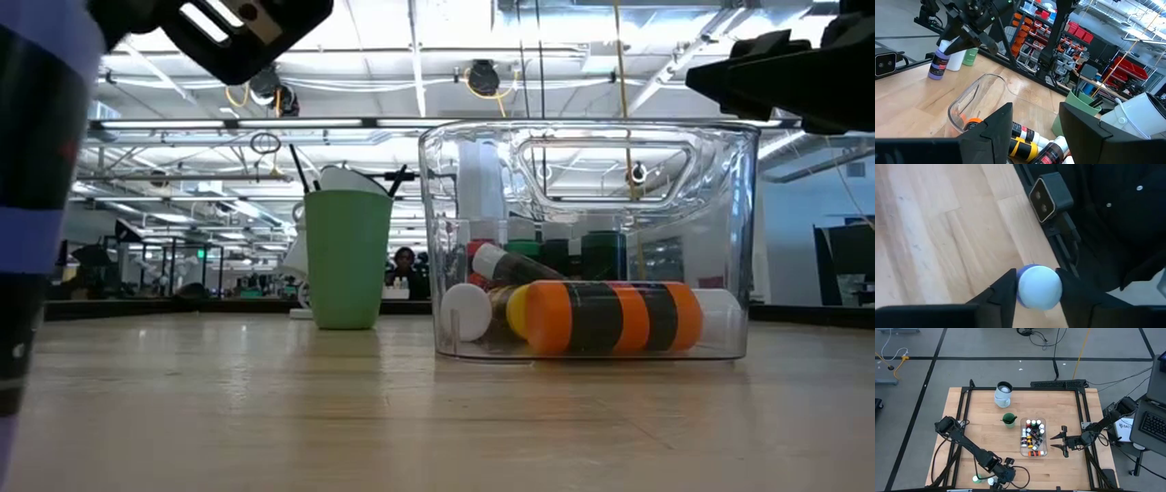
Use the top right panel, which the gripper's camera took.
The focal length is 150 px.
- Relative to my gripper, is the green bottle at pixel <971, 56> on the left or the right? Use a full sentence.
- To line up with the green bottle at pixel <971, 56>, the gripper must shift left.
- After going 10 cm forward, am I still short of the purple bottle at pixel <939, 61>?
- Yep
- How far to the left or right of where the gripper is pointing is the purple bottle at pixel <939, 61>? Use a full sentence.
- The left/right gap between the gripper fingers and the purple bottle at pixel <939, 61> measures 20.5 cm to the left.
